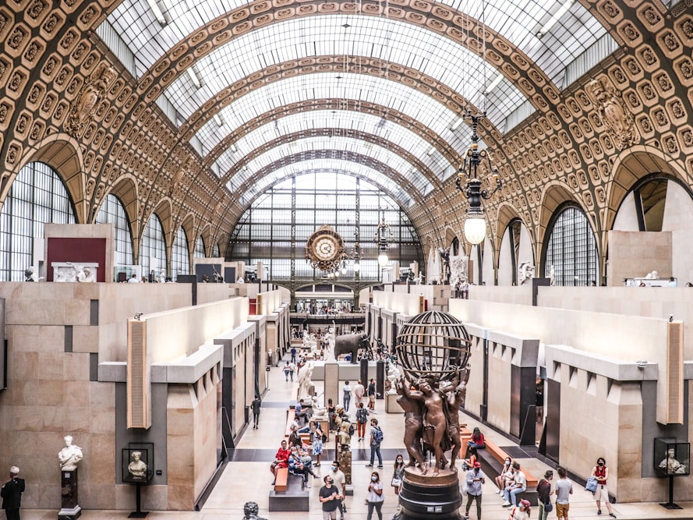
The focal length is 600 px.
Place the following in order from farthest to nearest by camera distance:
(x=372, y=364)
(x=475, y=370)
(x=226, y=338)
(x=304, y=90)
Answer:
1. (x=304, y=90)
2. (x=372, y=364)
3. (x=475, y=370)
4. (x=226, y=338)

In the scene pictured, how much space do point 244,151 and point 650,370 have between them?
148ft

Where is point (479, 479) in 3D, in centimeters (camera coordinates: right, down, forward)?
(266, 442, 1214)

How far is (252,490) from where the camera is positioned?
13748mm

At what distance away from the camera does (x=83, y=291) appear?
11.6 m

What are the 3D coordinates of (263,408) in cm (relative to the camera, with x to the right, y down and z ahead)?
(-334, 592, 2411)

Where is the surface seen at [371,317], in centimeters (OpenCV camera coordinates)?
(210, 486, 5089)

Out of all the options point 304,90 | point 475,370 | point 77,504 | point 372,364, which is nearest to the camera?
point 77,504

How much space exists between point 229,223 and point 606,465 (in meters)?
54.7

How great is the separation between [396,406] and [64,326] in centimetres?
1393

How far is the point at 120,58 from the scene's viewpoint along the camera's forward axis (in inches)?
990

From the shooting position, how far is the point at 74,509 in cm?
1143

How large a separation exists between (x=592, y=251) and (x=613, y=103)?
10.5m

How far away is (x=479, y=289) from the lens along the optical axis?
26652 mm

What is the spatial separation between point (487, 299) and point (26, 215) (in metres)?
19.4

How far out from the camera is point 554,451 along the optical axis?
15.6 meters

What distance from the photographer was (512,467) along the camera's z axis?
501 inches

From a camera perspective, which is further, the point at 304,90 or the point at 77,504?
the point at 304,90

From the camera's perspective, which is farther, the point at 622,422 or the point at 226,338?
the point at 226,338

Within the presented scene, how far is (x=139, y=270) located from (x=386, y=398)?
2005cm

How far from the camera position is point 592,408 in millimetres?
13533

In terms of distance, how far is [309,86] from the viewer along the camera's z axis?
1740 inches

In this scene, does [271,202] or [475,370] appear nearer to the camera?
[475,370]
